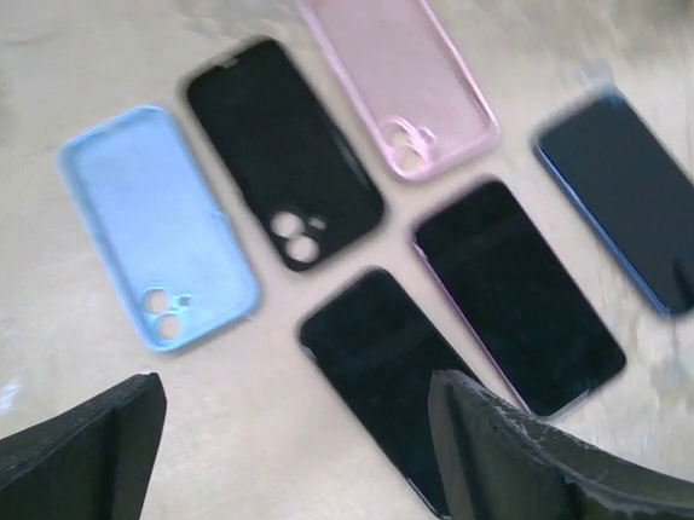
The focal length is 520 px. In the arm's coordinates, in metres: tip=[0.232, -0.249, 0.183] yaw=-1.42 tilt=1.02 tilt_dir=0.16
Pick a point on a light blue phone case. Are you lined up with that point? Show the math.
Light blue phone case: pixel (156, 223)
Where the gripper would land if lowered vertically: (314, 390)
Gap right in the image ≈ -0.101 m
Gap up in the image ≈ 0.102 m
Image right, in the arm's axes = (cos(yaw), sin(yaw)) = (cos(-1.42), sin(-1.42)) = (0.150, -0.989)
Image up, in the arm's axes = (-sin(yaw), cos(yaw)) = (0.989, 0.150)
Move = gap right × image right + gap up × image up = -0.101 × (0.150, -0.989) + 0.102 × (0.989, 0.150) = (0.086, 0.115) m
Goal = tip + move = (0.232, -0.249) + (0.086, 0.115) = (0.318, -0.134) m
Length of the move = √(0.086² + 0.115²) = 0.144 m
Lined up (within 0.02 m)? 0.144 ≥ 0.02, so no
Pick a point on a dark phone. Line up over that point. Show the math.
Dark phone: pixel (376, 347)
Where the gripper would land if lowered vertically: (314, 390)
Gap right in the image ≈ 0.037 m
Gap up in the image ≈ 0.026 m
Image right, in the arm's axes = (cos(yaw), sin(yaw)) = (cos(-1.42), sin(-1.42)) = (0.150, -0.989)
Image up, in the arm's axes = (-sin(yaw), cos(yaw)) = (0.989, 0.150)
Move = gap right × image right + gap up × image up = 0.037 × (0.150, -0.989) + 0.026 × (0.989, 0.150) = (0.031, -0.033) m
Goal = tip + move = (0.232, -0.249) + (0.031, -0.033) = (0.263, -0.282) m
Length of the move = √(0.031² + (-0.033)²) = 0.045 m
Lined up already (within 0.02 m)? 0.045 ≥ 0.02, so no
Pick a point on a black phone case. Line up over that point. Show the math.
Black phone case: pixel (277, 138)
Where the gripper would land if lowered vertically: (314, 390)
Gap right in the image ≈ -0.025 m
Gap up in the image ≈ 0.159 m
Image right, in the arm's axes = (cos(yaw), sin(yaw)) = (cos(-1.42), sin(-1.42)) = (0.150, -0.989)
Image up, in the arm's axes = (-sin(yaw), cos(yaw)) = (0.989, 0.150)
Move = gap right × image right + gap up × image up = -0.025 × (0.150, -0.989) + 0.159 × (0.989, 0.150) = (0.154, 0.049) m
Goal = tip + move = (0.232, -0.249) + (0.154, 0.049) = (0.386, -0.200) m
Length of the move = √(0.154² + 0.049²) = 0.162 m
Lined up already (within 0.02 m)? 0.162 ≥ 0.02, so no
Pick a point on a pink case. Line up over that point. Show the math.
Pink case: pixel (394, 57)
Where the gripper would land if lowered vertically: (314, 390)
Gap right in the image ≈ 0.051 m
Gap up in the image ≈ 0.217 m
Image right, in the arm's axes = (cos(yaw), sin(yaw)) = (cos(-1.42), sin(-1.42)) = (0.150, -0.989)
Image up, in the arm's axes = (-sin(yaw), cos(yaw)) = (0.989, 0.150)
Move = gap right × image right + gap up × image up = 0.051 × (0.150, -0.989) + 0.217 × (0.989, 0.150) = (0.222, -0.018) m
Goal = tip + move = (0.232, -0.249) + (0.222, -0.018) = (0.454, -0.267) m
Length of the move = √(0.222² + (-0.018)²) = 0.223 m
Lined up already (within 0.02 m)? 0.223 ≥ 0.02, so no
